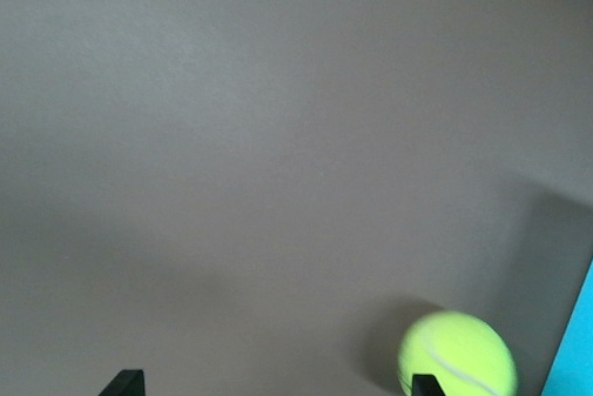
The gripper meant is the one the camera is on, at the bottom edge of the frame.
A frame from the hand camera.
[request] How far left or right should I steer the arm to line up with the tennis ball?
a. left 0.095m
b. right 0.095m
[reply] b.
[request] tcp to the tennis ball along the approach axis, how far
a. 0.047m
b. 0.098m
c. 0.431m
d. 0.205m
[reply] b.
